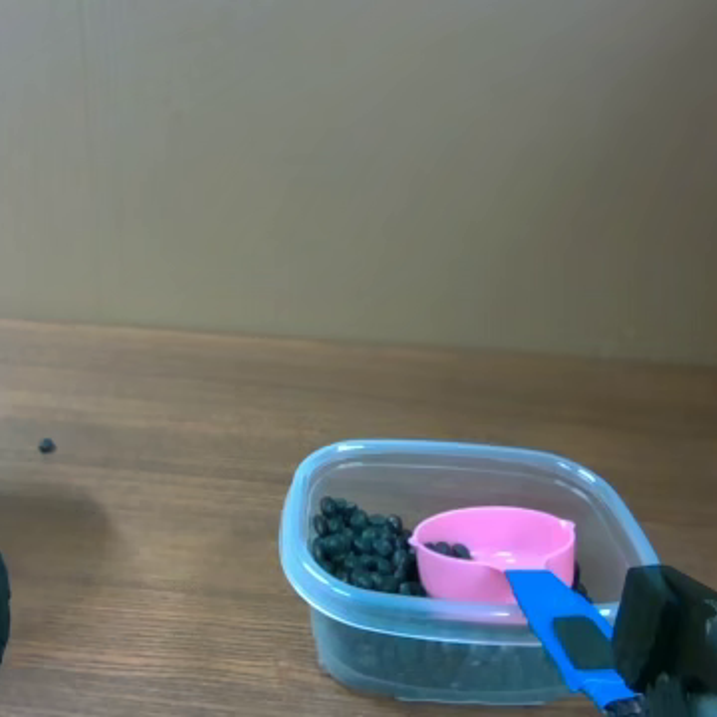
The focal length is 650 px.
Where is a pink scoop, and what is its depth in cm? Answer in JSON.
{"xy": [518, 538], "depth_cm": 32.7}
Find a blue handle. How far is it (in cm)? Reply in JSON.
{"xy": [550, 604], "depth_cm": 23.2}
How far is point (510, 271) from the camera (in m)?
0.610
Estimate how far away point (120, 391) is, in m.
0.521
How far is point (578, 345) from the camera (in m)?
0.640
